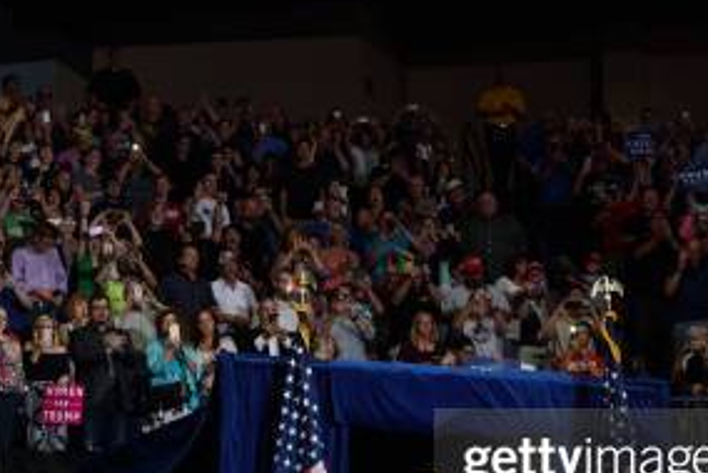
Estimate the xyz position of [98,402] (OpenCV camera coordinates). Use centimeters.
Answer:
(-210, 136, 2212)

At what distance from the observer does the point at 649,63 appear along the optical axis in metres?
36.6

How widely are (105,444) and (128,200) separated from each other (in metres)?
5.27

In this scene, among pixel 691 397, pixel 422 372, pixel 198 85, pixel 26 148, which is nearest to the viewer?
pixel 422 372

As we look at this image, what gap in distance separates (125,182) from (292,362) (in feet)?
33.7

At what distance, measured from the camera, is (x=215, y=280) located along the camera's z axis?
25227 mm

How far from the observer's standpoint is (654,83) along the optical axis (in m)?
36.5

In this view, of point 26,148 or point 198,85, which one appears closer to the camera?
point 26,148

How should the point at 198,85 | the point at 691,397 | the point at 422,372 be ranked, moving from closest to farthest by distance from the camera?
the point at 422,372
the point at 691,397
the point at 198,85

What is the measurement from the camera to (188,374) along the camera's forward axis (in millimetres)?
22405

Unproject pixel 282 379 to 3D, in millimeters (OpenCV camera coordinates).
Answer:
(-456, 920, 17272)

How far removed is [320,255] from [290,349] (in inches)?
334

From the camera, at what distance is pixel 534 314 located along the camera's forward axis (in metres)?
26.0

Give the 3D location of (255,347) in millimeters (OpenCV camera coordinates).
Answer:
(-857, 965, 23407)

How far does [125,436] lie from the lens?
22.2 metres

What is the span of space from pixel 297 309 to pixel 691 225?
955cm

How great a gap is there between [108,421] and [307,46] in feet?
44.7

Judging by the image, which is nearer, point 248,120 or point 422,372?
point 422,372

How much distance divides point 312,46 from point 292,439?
60.7ft

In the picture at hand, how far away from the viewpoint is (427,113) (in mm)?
33114

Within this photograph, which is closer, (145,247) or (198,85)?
(145,247)

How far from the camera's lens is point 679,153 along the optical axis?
30.7 meters

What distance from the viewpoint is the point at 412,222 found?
28113 mm
